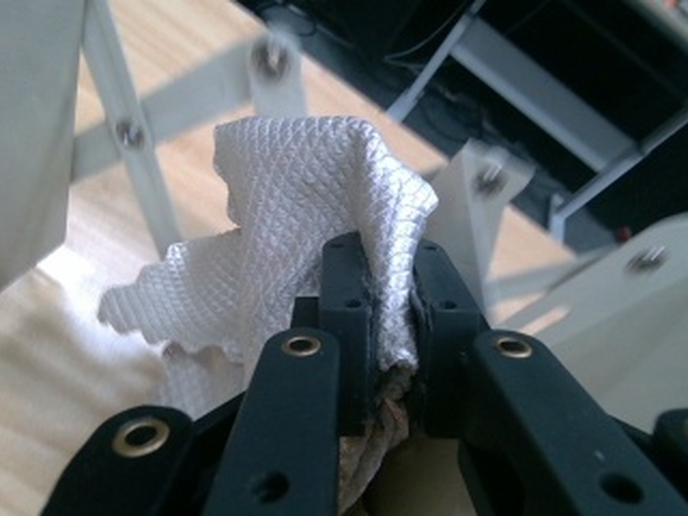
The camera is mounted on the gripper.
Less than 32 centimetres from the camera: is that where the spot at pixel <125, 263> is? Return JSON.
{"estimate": true}
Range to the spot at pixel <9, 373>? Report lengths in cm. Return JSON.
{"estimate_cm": 17.9}
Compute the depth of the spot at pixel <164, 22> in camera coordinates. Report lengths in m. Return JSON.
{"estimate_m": 0.344}
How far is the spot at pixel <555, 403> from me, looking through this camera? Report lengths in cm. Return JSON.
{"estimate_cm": 5.9}
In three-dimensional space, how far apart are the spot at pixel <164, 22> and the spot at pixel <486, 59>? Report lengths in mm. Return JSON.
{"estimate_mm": 1424}
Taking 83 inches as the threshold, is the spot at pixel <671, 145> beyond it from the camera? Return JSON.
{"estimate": false}
